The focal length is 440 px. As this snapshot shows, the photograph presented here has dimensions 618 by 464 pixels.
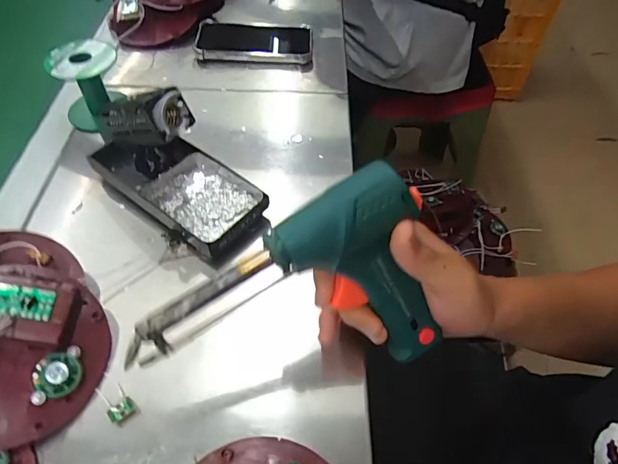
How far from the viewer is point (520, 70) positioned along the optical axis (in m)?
1.67

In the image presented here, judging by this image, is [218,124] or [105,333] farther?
[218,124]

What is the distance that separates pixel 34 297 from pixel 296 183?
1.292 ft

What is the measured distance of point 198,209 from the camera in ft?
1.30

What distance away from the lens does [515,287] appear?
338mm

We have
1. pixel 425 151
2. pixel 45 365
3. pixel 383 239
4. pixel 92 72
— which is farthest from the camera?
pixel 425 151

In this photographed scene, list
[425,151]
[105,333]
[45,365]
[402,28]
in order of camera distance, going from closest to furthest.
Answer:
[45,365], [105,333], [402,28], [425,151]

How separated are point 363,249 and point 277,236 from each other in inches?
2.04

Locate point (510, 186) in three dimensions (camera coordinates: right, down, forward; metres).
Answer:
(0.870, -0.197, 1.896)

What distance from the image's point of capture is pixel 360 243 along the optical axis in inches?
10.06

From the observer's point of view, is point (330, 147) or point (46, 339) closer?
point (46, 339)

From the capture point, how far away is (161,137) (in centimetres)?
33.2

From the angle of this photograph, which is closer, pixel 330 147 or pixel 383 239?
pixel 383 239

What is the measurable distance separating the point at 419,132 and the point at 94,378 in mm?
1269

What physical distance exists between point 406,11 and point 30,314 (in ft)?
2.60

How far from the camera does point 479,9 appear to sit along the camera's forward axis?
85.5 centimetres

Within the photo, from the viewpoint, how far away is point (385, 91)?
0.93m

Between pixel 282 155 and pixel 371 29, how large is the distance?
418mm

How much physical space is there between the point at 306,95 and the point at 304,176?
135 mm

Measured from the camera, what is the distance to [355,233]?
0.822 feet

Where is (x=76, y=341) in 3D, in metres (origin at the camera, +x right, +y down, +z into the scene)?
(-0.166, 0.078, 0.314)

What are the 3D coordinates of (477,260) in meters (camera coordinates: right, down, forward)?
(0.296, 0.049, 0.773)

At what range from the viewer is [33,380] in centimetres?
29.0
